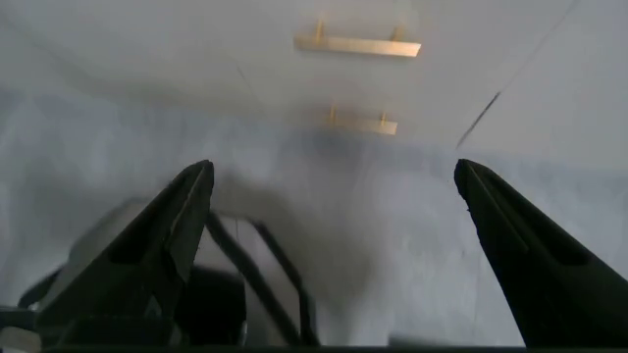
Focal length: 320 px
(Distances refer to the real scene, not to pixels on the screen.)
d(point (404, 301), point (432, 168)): 29 cm
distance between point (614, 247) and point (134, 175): 108 cm
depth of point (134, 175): 84 cm
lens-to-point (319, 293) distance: 70 cm
